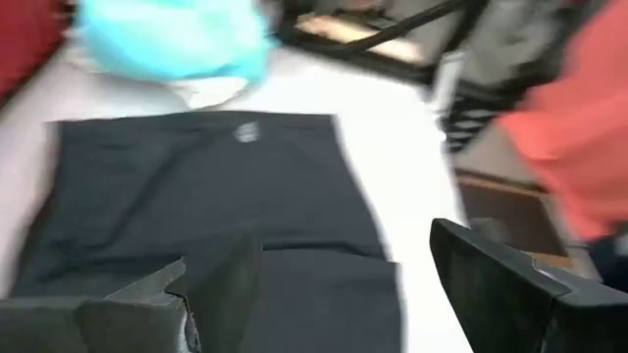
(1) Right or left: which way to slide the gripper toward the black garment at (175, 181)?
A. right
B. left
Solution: B
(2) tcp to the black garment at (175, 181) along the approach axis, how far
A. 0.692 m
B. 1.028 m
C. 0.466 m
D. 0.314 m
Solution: D
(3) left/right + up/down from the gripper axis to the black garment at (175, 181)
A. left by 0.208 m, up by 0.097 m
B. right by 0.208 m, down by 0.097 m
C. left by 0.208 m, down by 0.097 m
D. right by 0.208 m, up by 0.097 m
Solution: C
